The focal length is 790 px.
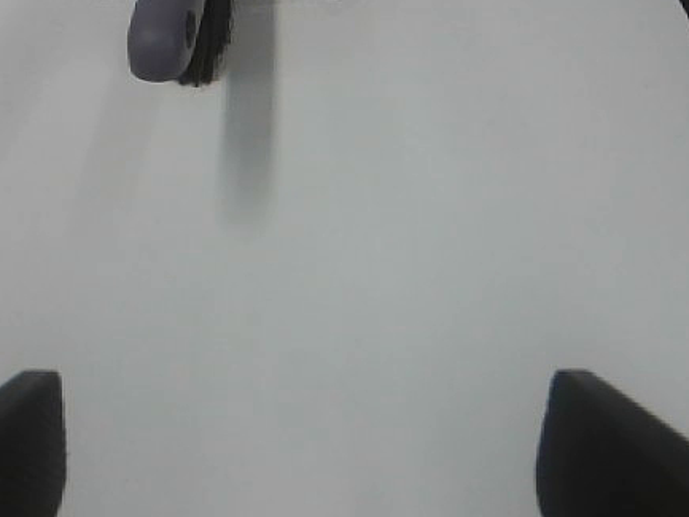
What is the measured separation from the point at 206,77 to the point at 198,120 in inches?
1.57

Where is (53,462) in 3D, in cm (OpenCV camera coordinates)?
(-4.1, 2.9, 11.2)

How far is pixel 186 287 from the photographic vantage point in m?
0.41

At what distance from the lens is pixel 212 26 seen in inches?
19.88

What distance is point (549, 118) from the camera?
50.7 centimetres

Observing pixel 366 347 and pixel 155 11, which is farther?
pixel 366 347

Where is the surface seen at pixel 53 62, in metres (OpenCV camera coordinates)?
(-0.189, -0.127, 0.504)

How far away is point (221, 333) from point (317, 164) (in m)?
0.13

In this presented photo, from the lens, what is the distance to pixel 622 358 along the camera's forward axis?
403 mm

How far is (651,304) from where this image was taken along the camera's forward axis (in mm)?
425

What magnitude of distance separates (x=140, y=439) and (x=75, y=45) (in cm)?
28.8

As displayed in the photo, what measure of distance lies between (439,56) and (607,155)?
0.13 m

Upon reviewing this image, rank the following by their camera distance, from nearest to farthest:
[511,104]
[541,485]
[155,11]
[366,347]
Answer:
1. [541,485]
2. [155,11]
3. [366,347]
4. [511,104]

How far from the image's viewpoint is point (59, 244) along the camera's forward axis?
1.366ft

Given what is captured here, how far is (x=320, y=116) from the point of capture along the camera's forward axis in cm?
49.2

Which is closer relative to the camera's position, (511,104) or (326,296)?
(326,296)

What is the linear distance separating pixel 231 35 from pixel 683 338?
1.097ft

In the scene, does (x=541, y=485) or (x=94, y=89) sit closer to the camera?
(x=541, y=485)

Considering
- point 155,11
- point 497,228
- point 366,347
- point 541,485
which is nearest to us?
point 541,485

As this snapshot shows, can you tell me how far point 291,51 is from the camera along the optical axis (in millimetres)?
529

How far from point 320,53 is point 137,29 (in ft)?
0.68

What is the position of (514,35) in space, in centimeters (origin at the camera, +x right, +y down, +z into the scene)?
(11.8, -15.5, 55.6)

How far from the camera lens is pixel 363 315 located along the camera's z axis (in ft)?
1.33
